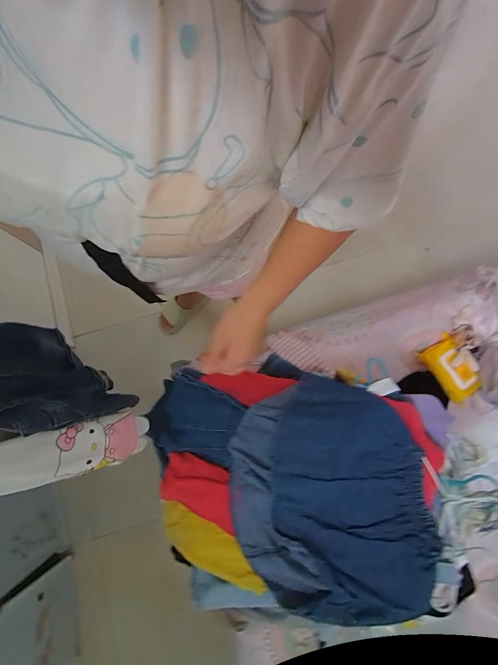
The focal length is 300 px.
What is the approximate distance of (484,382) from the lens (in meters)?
0.74

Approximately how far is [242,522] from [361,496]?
8.07 inches

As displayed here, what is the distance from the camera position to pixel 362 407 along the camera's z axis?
540 mm

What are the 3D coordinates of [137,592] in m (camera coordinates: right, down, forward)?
(-0.426, 0.990, 1.156)

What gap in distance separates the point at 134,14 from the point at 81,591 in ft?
5.07

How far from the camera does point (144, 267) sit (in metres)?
0.38

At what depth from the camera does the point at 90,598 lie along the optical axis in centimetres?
110.2

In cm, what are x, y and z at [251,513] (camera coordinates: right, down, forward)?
(0.4, 31.2, 52.0)

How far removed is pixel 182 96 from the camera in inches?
6.81

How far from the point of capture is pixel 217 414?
62.1 centimetres

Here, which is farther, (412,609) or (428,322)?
(428,322)

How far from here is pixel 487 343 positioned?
0.77 m

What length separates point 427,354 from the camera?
2.557 ft

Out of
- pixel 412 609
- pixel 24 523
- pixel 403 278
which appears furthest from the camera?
pixel 403 278

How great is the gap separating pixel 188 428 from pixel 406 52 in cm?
61.9

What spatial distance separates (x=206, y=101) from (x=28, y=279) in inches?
49.99

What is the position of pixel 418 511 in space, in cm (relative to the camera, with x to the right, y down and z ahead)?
(26.4, 28.0, 47.2)

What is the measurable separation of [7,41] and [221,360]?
32.0 centimetres

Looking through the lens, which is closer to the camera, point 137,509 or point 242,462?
point 242,462

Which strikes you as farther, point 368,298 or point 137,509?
point 368,298

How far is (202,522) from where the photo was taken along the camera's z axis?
0.58m

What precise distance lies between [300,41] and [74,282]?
1416 mm

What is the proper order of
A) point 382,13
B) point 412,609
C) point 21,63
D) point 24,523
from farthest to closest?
point 24,523, point 412,609, point 21,63, point 382,13
